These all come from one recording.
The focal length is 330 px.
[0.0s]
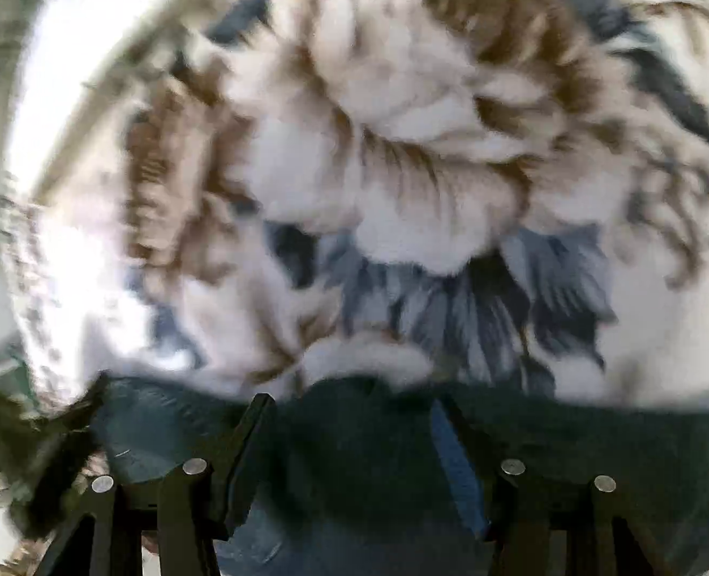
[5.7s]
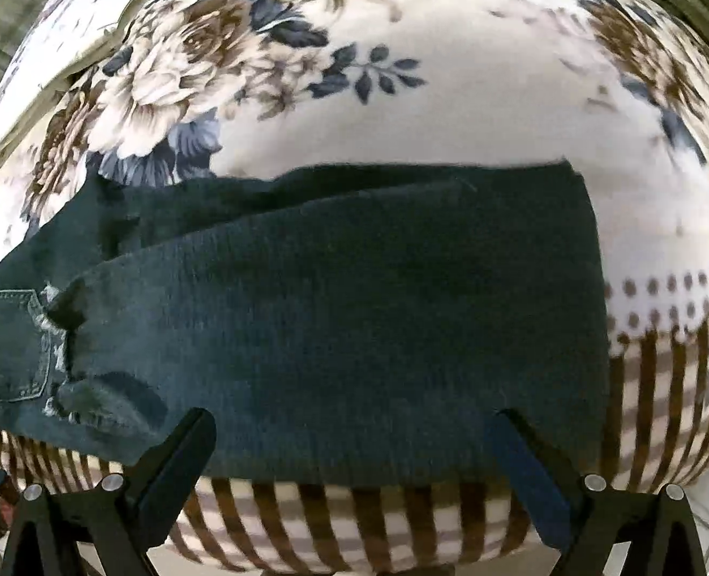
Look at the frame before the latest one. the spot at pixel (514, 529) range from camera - 44 mm
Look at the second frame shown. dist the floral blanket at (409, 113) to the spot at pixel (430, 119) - 16 mm
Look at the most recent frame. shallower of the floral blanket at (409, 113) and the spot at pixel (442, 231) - the spot at pixel (442, 231)
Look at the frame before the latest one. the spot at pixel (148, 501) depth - 52 mm
